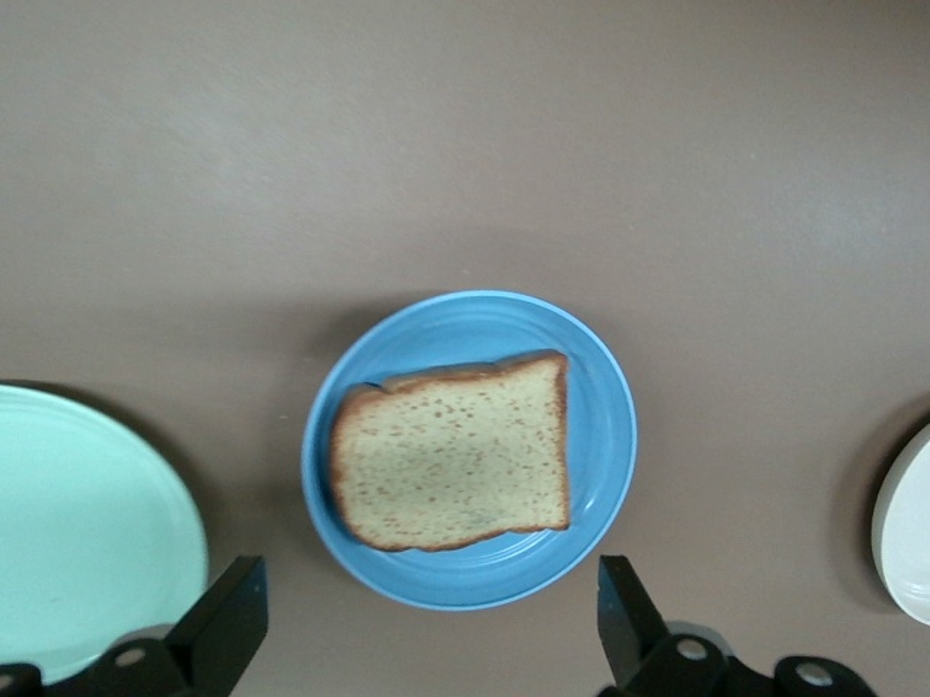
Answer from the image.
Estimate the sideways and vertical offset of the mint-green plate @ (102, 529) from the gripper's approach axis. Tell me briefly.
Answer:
It's 191 mm to the left and 46 mm down.
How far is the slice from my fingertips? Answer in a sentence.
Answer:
The slice is located 166 mm from the end effector's fingertips.
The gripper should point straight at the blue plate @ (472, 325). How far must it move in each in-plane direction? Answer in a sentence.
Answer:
The end effector points straight at the blue plate @ (472, 325) after shifting 12 mm to the right and 64 mm up.
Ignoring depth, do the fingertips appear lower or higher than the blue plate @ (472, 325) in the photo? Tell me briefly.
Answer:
The fingertips are lower in the photo.
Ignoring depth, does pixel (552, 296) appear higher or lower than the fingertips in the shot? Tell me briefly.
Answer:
Pixel (552, 296) is higher in the shot.
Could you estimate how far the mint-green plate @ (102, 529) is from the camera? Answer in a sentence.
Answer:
The estimated depth of the mint-green plate @ (102, 529) from the camera is 305 mm.
